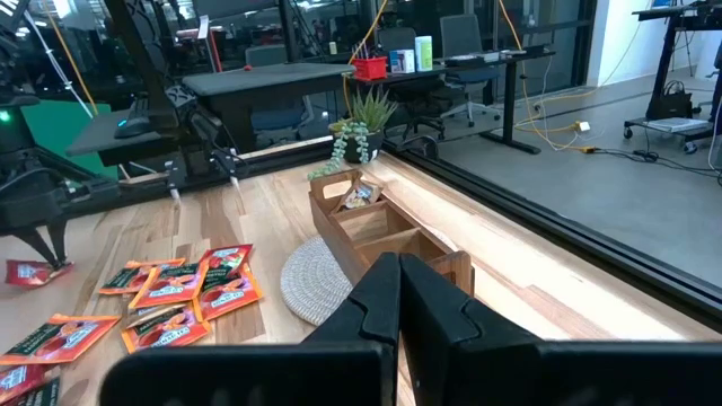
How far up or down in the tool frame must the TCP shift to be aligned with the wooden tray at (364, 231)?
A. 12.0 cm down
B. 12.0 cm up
A
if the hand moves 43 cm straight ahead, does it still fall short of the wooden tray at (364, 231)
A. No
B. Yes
A
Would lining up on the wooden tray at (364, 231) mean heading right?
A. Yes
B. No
B
